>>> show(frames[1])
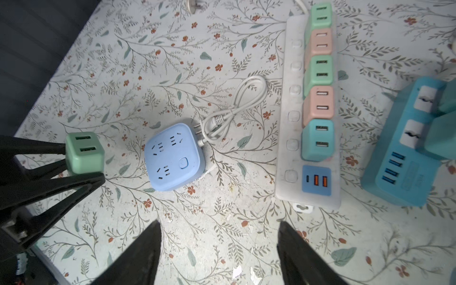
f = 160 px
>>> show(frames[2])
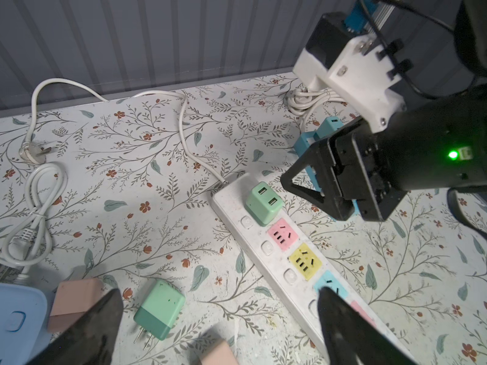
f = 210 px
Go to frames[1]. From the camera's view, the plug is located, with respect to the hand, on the left.
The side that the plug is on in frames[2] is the left.
